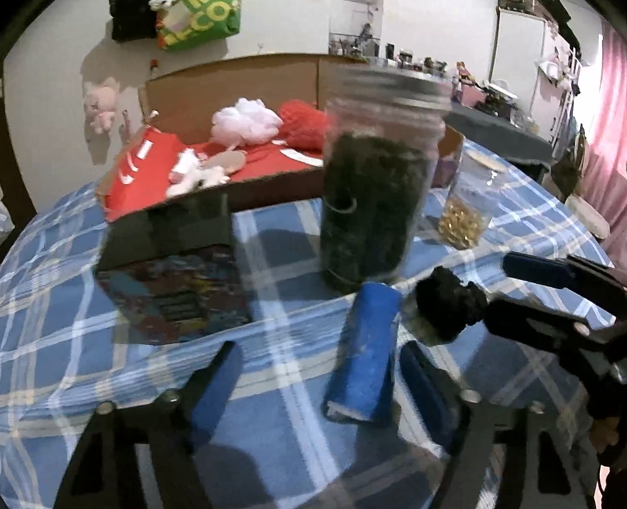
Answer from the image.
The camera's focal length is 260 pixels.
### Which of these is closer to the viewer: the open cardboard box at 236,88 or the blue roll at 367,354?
The closer one is the blue roll.

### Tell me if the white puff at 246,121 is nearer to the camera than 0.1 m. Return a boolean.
false

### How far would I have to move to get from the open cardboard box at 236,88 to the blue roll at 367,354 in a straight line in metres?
About 0.412 m apart.

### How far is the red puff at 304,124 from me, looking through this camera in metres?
0.336 m from the camera.

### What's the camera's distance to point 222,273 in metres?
0.102 m or so.

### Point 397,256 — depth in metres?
That's 0.139 m.

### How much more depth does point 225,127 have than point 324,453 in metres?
About 0.198 m further away.

